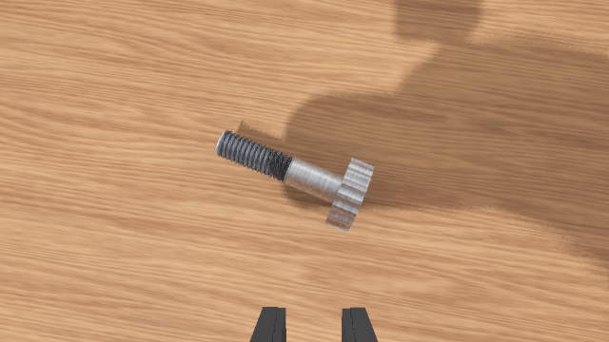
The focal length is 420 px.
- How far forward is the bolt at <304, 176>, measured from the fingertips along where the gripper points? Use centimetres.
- Still 10.8 cm.
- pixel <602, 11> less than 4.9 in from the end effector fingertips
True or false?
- false
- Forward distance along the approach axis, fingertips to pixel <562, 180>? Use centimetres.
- Approx. 13.5 cm.
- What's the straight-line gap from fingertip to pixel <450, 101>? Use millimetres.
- 182 mm from the fingertips.
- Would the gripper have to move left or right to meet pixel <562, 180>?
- Right, I think.
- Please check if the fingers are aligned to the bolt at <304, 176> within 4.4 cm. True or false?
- true
